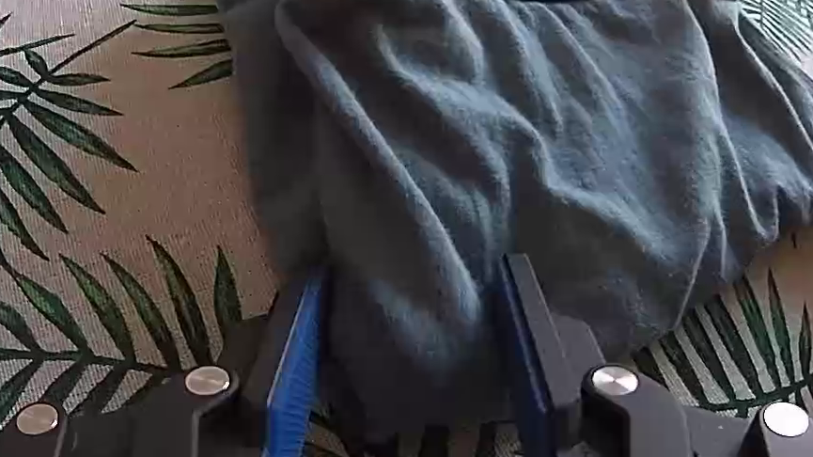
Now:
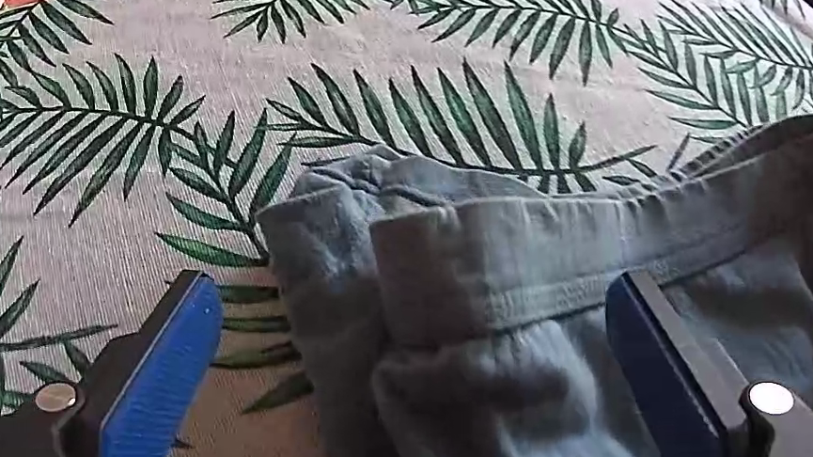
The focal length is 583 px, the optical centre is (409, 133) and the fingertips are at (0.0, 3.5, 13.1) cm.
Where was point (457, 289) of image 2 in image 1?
out of view
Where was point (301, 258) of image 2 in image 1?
out of view
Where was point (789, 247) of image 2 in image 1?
[677, 1]
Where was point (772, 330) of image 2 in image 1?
[662, 51]
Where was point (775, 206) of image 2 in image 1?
out of view
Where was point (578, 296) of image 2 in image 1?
out of view
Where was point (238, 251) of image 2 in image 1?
out of view
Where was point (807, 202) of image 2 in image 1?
out of view
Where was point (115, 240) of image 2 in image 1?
out of view
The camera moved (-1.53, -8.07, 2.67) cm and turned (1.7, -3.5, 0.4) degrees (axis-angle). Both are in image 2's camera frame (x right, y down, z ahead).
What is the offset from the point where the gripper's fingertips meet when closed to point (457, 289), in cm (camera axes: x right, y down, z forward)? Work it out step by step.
Match in image 1: out of view, so can't triangulate
Estimated depth ~ 11.9 cm
Right of the camera = (x - centre x) * depth / focal length = (457 - 409) * 11.9 / 583 = 1.0 cm
Down from the camera = (y - centre y) * depth / focal length = (289 - 133) * 11.9 / 583 = 3.2 cm
Offset = (right, down, depth) - fingertips = (1.0, 3.2, 11.9) - (0.0, 3.5, 13.1) = (1.0, -0.3, -1.2) cm
Between the fingers? yes
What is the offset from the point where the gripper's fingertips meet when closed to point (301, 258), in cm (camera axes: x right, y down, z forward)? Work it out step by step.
Match in image 1: out of view, so can't triangulate
Estimated depth ~ 14.0 cm
Right of the camera = (x - centre x) * depth / focal length = (301 - 409) * 14.0 / 583 = -2.6 cm
Down from the camera = (y - centre y) * depth / focal length = (258 - 133) * 14.0 / 583 = 3.0 cm
Offset = (right, down, depth) - fingertips = (-2.6, 3.0, 14.0) - (0.0, 3.5, 13.1) = (-2.6, -0.5, 0.9) cm
Between the fingers? maybe
